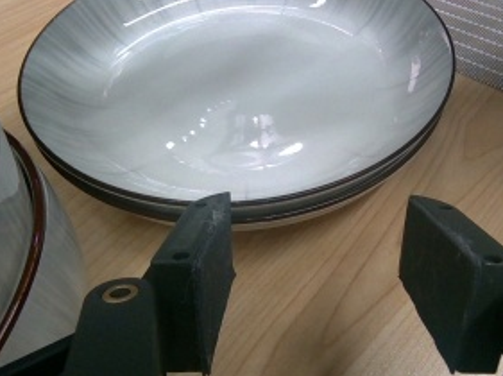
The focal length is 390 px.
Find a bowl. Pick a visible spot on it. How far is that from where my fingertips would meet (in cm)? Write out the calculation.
Where the fingertips would meet: at (316, 239), depth ≈ 11.4 cm
Bowl: at (267, 101), depth ≈ 18.6 cm
Forward = object depth - fingertip depth = 18.6 - 11.4 = 7.2 cm
Right of the fingertips ≈ -1.7 cm
Down from the fingertips ≈ -6.1 cm
Total distance = sqrt(forward^2 + right^2 + down^2) = sqrt(7.2^2 + (-1.7)^2 + (-6.1)^2) = 9.6 cm
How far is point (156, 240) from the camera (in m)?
0.157
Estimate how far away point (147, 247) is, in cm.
15.5
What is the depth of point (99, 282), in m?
0.147
